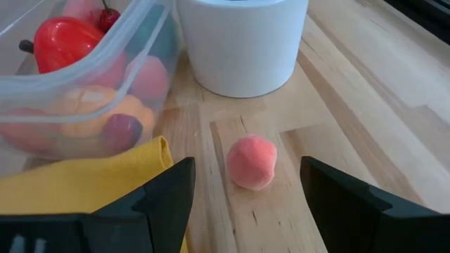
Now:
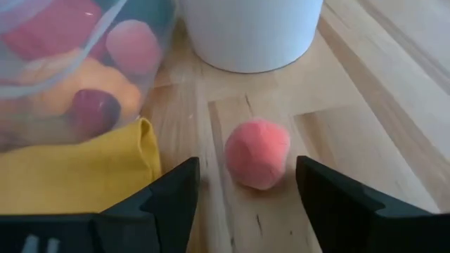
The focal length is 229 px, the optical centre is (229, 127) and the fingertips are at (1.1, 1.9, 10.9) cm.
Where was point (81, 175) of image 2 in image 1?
[111, 182]
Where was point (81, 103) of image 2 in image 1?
[114, 126]
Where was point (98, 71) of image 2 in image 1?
[124, 100]
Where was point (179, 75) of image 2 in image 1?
[184, 99]
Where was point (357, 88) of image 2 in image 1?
[328, 110]
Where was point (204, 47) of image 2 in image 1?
[206, 76]
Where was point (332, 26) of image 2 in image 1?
[308, 58]
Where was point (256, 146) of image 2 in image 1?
[251, 156]
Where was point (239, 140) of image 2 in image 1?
[238, 152]
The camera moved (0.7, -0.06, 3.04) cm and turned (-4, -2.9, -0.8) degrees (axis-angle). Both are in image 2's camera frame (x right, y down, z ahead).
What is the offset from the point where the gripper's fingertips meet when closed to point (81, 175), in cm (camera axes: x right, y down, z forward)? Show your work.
In image 1: (111, 182)
Lens distortion: small
With the camera's turn undone = (111, 182) rotated by (4, 2.9, 0.8) degrees = (126, 163)
Shift in x = 126 - 81 = 45 px
Pixels from centre = 126 - 229 = -103 px
Depth = (focal length * move right - pixels from centre * move ahead) / shift = (229 * 0.7 - (-103) * 3.04) / 45 = (160.3 - (-313.12)) / 45 = 473.42 / 45 = 10.5 cm
Right of the camera = (x - centre x) * depth / focal length = (81 - 229) * 10.5 / 229 = -6.8 cm
Down from the camera = (y - centre y) * depth / focal length = (175 - 127) * 10.5 / 229 = 2.2 cm
From the fingertips = (right, down, depth) - fingertips = (-6.8, 2.2, 10.5) - (1.1, 1.9, 10.9) = (-7.9, 0.3, -0.4) cm
Between the fingers? no
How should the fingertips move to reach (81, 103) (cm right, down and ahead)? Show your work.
In image 1: (114, 126)
Lens distortion: small
With the camera's turn undone = (114, 126) rotated by (4, 2.9, 0.8) degrees = (128, 109)
Shift in x = 128 - 81 = 47 px
Pixels from centre = 128 - 229 = -101 px
Depth = (focal length * move right - pixels from centre * move ahead) / shift = (229 * 0.7 - (-101) * 3.04) / 47 = (160.3 - (-307.04)) / 47 = 467.34 / 47 = 9.9 cm
Right of the camera = (x - centre x) * depth / focal length = (81 - 229) * 9.9 / 229 = -6.4 cm
Down from the camera = (y - centre y) * depth / focal length = (103 - 127) * 9.9 / 229 = -1.0 cm
From the fingertips = (right, down, depth) - fingertips = (-6.4, -1.0, 9.9) - (1.1, 1.9, 10.9) = (-7.5, -2.9, -1.0) cm
Between the fingers? no
